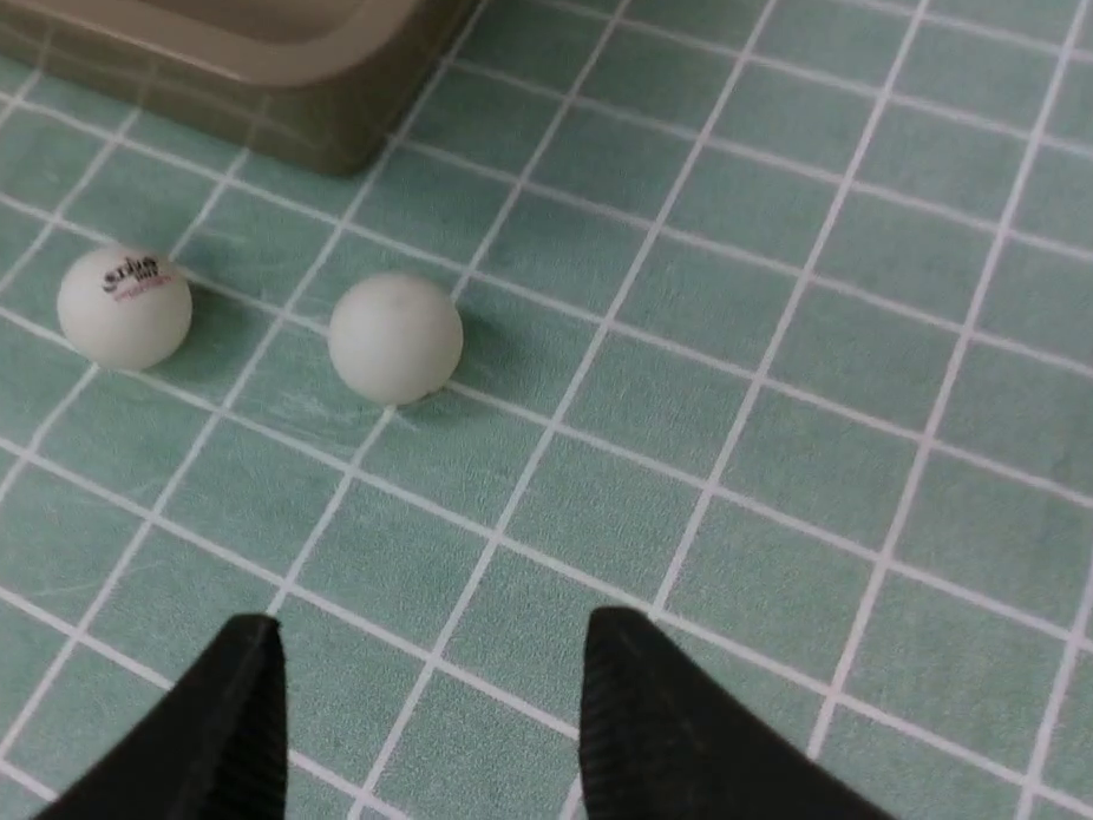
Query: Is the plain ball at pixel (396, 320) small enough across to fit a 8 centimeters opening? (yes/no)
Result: Yes.
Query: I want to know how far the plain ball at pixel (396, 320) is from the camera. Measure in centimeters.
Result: About 30.5 centimeters from the camera.
